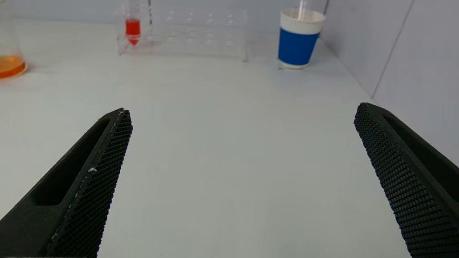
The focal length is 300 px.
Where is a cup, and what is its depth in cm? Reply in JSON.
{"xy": [300, 29], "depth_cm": 49.3}
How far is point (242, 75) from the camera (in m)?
0.506
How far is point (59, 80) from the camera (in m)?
0.451
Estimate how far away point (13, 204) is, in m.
0.264
